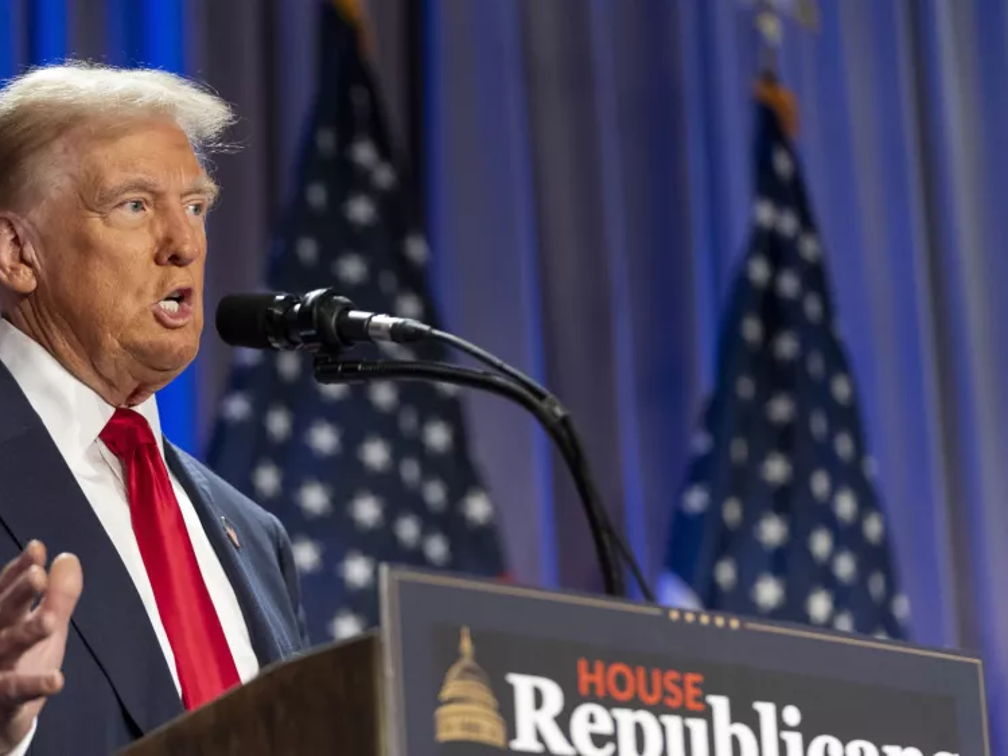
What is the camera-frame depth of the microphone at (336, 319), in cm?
447.3
